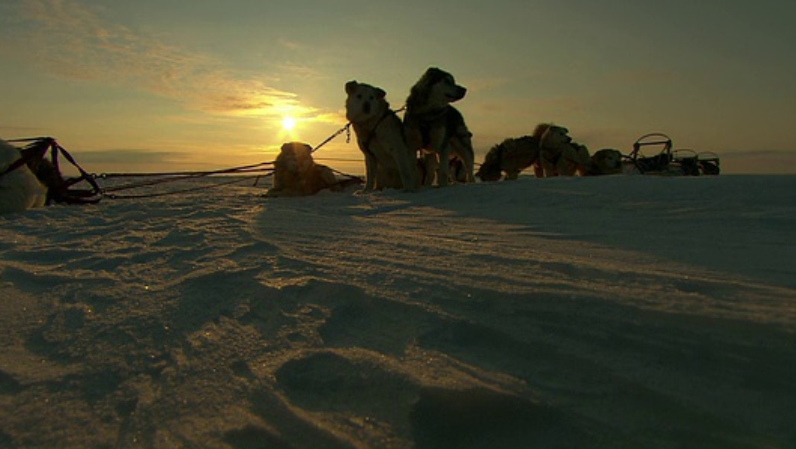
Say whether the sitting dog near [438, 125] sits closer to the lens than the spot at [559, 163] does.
yes
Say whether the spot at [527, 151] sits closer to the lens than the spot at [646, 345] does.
no
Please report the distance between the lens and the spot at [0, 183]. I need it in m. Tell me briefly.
About 2.71 meters.
